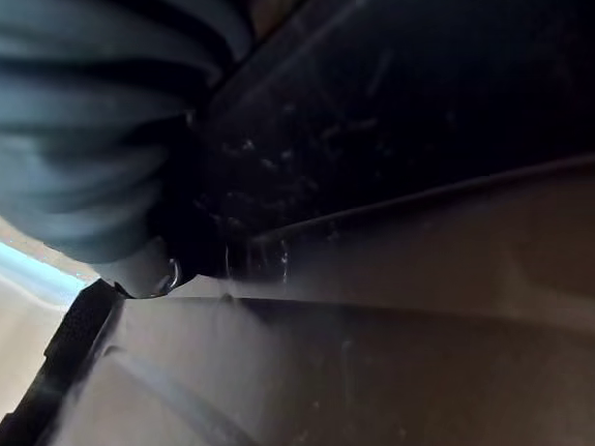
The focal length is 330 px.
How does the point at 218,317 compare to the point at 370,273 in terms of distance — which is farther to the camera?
the point at 218,317

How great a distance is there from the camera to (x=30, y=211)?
7.0cm

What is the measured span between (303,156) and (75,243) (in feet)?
0.190

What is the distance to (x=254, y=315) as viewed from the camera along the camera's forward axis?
89mm

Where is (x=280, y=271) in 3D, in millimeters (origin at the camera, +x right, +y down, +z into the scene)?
(-5, 14, 91)

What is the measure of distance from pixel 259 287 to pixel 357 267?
0.103 feet

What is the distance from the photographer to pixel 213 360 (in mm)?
90

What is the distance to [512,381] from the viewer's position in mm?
51

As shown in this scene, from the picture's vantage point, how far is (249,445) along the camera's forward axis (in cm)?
7.2

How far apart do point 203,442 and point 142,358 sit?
0.045 m

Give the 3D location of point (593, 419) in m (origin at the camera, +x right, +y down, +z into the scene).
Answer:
(0.039, 0.026, 0.044)

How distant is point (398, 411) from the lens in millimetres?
58

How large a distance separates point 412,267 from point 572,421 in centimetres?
3.3

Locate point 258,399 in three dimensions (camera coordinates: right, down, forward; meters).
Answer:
(-0.010, 0.043, 0.076)

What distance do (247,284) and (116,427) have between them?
65 mm

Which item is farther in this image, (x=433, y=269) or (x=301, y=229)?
(x=301, y=229)

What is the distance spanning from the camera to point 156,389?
97mm

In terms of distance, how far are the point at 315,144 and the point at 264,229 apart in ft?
0.106

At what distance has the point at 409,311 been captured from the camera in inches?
2.56

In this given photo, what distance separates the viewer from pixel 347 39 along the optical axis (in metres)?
0.059

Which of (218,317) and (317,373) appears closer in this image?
(317,373)
